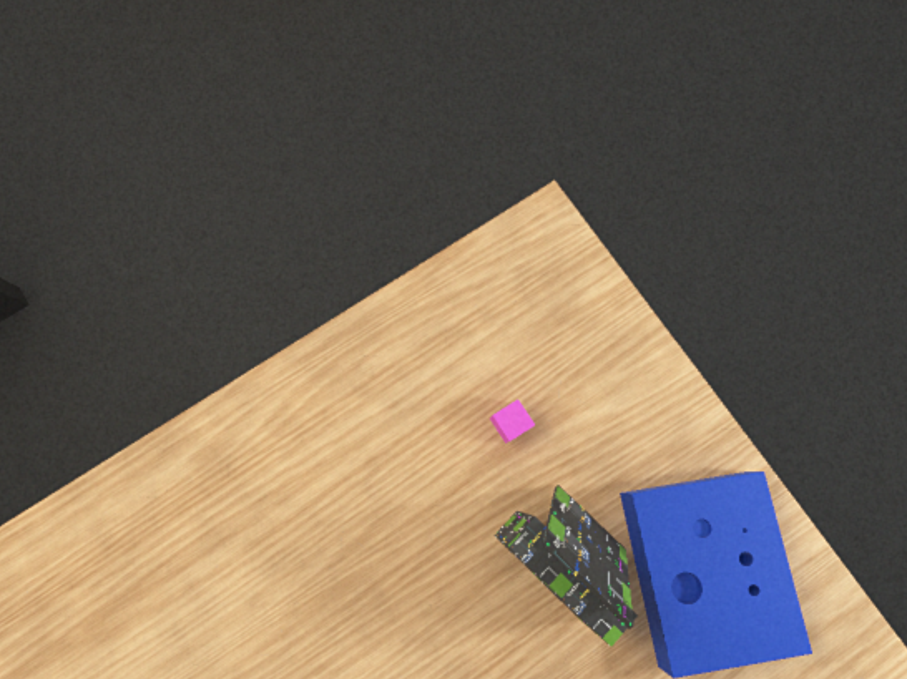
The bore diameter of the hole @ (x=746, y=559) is 0.013 m.
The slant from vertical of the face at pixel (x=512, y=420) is 90°.
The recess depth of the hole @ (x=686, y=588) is 0.011 m.
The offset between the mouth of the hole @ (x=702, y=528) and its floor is 0.005 m.
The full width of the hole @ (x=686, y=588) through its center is 0.027 m.
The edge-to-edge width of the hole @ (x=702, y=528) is 0.017 m.
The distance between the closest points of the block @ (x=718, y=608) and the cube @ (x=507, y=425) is 0.105 m.
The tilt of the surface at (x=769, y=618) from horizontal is 0°.
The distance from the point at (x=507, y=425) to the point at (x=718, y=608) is 0.240 m.
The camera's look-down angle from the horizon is 77°.
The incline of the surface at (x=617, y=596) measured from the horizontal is 66°.
